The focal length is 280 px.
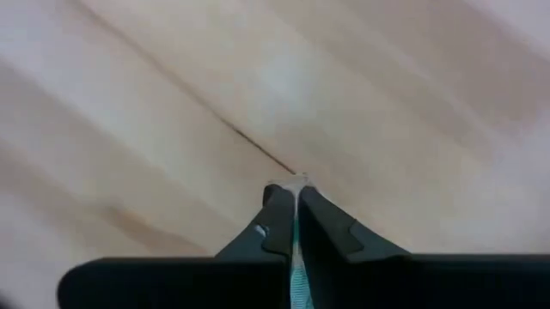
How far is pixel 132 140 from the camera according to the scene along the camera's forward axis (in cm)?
13.2

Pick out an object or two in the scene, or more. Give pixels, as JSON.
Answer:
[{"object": "pastel sweet", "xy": [296, 279]}]

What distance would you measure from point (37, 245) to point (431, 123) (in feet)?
0.70

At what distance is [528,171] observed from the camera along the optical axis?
11.1 centimetres

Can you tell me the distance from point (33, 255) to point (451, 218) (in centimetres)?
22.2

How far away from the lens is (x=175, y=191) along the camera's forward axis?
136 mm

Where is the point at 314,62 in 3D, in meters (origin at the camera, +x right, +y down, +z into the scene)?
(0.016, -0.036, 0.111)

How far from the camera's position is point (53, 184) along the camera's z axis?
0.475ft

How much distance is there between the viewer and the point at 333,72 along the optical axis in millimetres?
111

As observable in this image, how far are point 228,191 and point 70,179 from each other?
0.08m

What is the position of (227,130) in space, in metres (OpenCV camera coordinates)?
(-0.021, -0.010, 0.124)

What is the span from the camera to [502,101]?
4.17 inches

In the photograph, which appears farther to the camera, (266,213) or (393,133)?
(393,133)

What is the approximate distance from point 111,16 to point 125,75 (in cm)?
2.4

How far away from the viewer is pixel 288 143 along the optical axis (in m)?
0.12

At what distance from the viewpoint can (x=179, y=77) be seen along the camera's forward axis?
0.395ft

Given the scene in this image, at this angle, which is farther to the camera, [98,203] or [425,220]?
[98,203]

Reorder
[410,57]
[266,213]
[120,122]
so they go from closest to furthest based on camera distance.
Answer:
1. [266,213]
2. [410,57]
3. [120,122]
